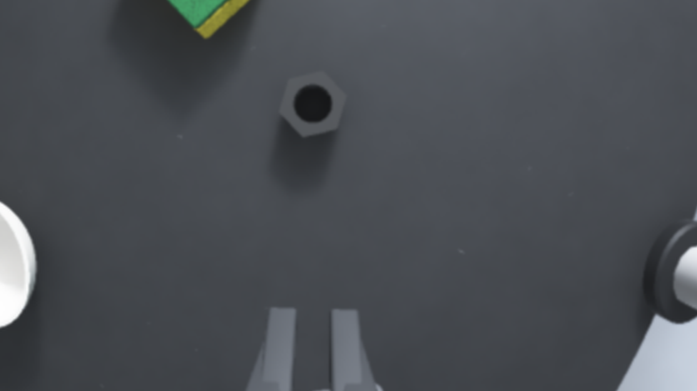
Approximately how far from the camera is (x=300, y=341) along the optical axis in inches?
13.17

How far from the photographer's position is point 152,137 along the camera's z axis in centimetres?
31.3

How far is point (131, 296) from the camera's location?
0.32 m

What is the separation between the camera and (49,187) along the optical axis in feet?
1.02

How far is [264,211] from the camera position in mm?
323

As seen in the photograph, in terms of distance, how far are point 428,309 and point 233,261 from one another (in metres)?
0.14

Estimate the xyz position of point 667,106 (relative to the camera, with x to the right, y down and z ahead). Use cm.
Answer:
(26.9, -7.2, 33.3)

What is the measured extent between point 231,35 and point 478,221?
0.714 feet

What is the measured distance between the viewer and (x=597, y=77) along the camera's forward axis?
1.072 ft

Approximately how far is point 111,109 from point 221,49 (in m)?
0.09

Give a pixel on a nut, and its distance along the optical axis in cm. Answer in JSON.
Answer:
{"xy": [308, 82], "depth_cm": 29.6}

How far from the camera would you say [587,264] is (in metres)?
0.34

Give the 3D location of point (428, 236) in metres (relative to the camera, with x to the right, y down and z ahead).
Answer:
(0.057, 0.029, 0.331)

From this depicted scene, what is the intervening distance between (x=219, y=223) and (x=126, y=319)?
0.359 feet

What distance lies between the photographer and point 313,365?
337 millimetres
